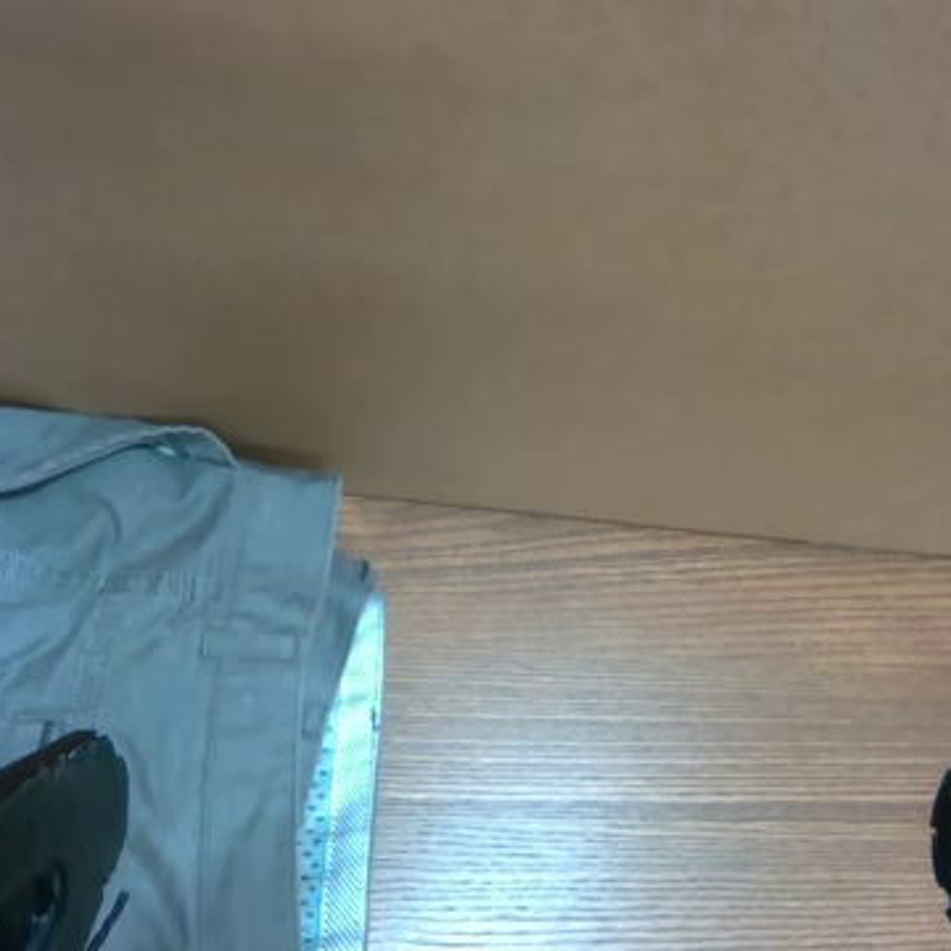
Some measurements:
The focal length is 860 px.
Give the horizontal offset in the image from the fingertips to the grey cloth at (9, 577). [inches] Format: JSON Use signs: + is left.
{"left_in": 8.8}
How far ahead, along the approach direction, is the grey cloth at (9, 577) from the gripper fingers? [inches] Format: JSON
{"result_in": 9.2}
